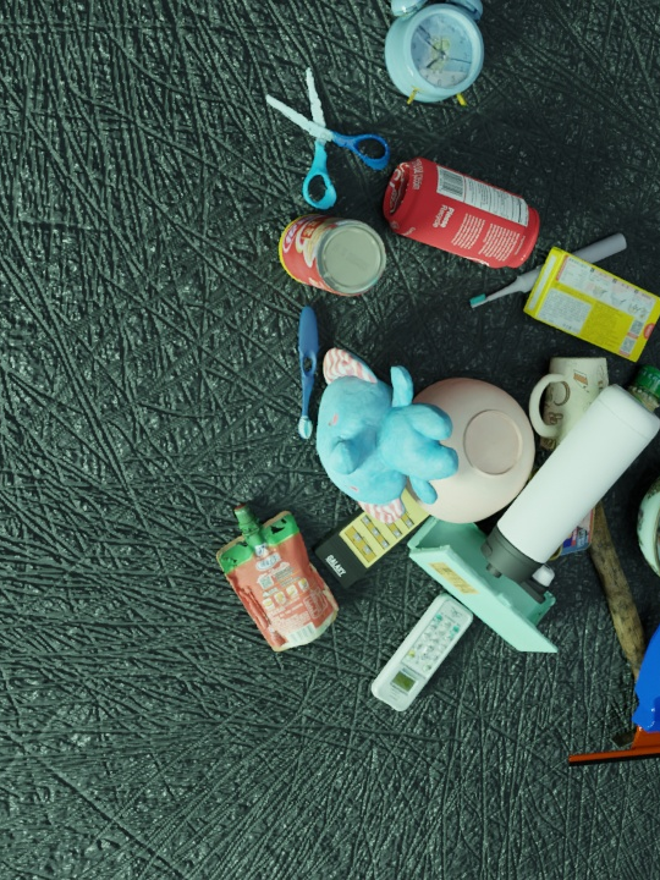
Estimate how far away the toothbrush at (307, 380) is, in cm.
109.6
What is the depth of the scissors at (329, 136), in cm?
105.9
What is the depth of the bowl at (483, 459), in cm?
113.6
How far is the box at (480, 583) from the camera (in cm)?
119.6
